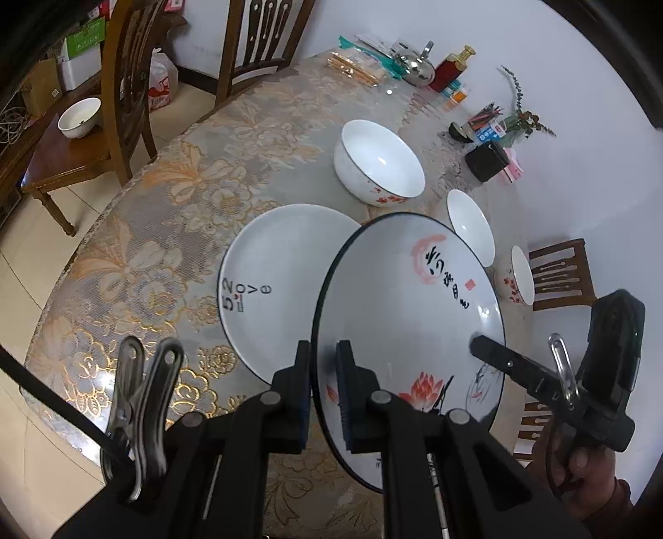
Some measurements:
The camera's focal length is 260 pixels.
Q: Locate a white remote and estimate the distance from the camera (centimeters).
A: I can't find the white remote in this picture.
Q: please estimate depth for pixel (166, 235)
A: The depth is 20.8cm.
